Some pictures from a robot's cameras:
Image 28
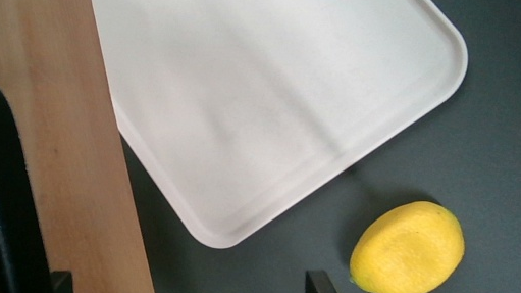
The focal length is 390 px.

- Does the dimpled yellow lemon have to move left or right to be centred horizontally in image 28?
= left
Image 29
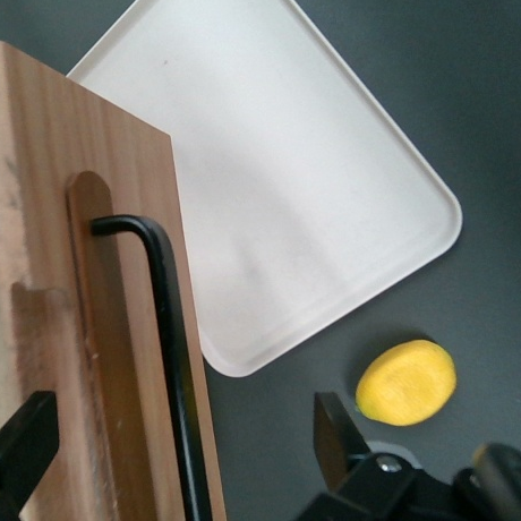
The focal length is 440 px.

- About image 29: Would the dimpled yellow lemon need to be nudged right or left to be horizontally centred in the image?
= left
